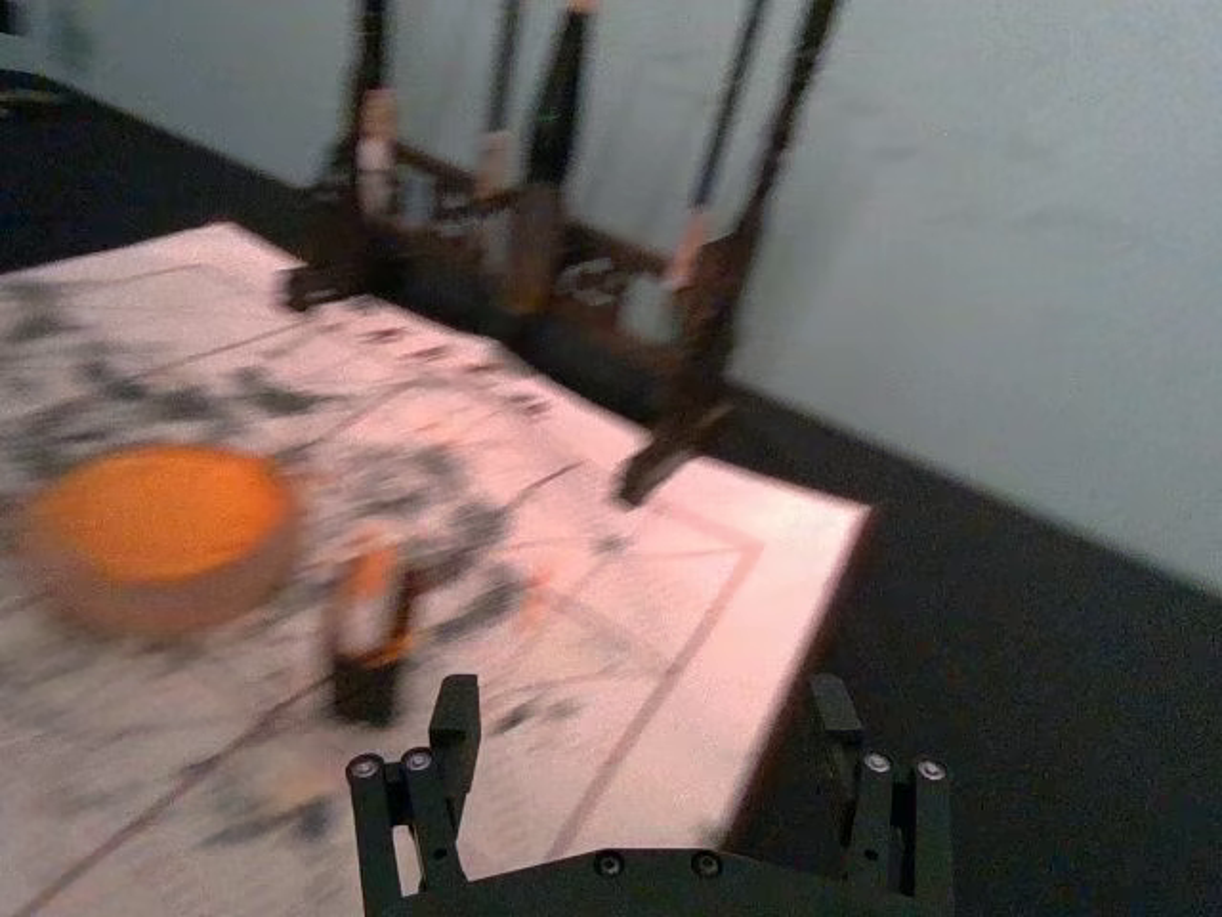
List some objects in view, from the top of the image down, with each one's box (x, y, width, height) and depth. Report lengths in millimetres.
- calligraphy brush: [504, 0, 94, 317]; 359 mm
- dark wooden brush rack: [284, 0, 552, 504]; 436 mm
- calligraphy brush: [664, 0, 105, 290]; 348 mm
- calligraphy brush: [474, 0, 47, 275]; 388 mm
- white patterned paper sheet: [0, 225, 867, 692]; 286 mm
- orange bowl: [17, 445, 283, 191]; 271 mm

